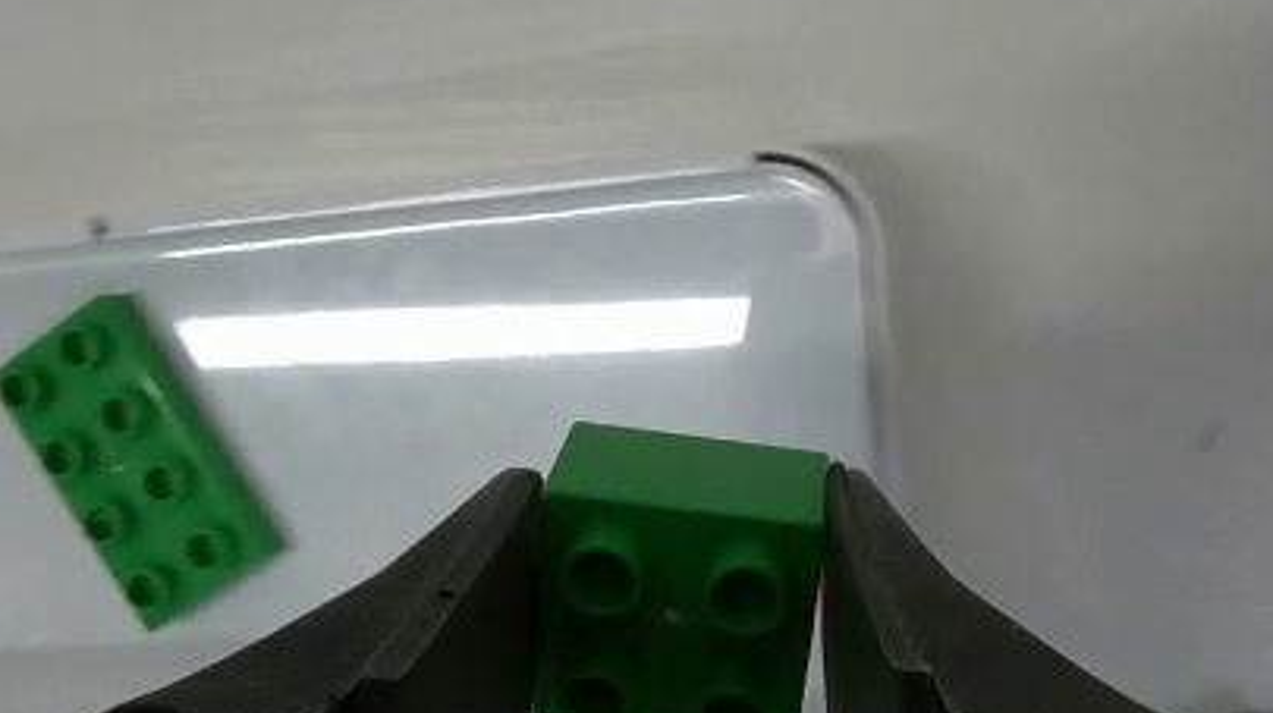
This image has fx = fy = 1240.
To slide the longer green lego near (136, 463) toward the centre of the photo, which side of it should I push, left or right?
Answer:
left
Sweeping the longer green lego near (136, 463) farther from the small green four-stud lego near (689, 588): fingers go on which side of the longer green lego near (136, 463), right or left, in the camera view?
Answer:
right
